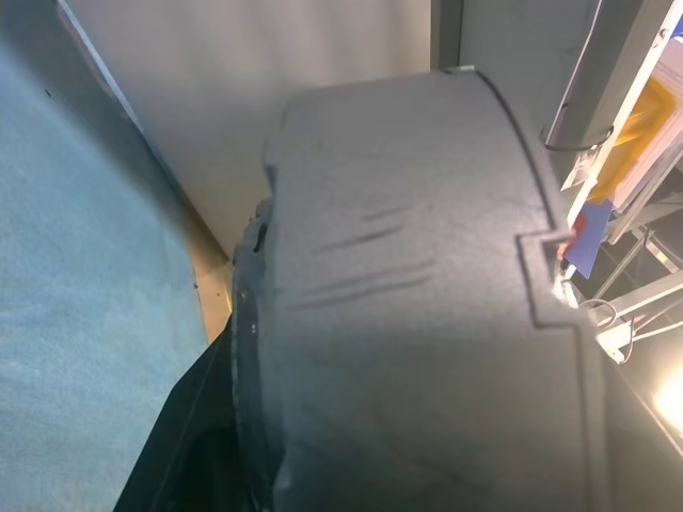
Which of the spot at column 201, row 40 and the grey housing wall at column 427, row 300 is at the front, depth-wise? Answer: Should be the grey housing wall at column 427, row 300.
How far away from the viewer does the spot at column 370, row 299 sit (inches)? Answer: Its depth is about 2.4 inches.
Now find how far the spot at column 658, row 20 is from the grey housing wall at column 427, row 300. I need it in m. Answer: Around 0.391 meters, point to point.
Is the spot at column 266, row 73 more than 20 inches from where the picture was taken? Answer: yes
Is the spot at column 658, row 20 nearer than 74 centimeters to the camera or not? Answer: yes
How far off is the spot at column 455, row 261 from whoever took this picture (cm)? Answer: It's roughly 6.2 centimeters from the lens.
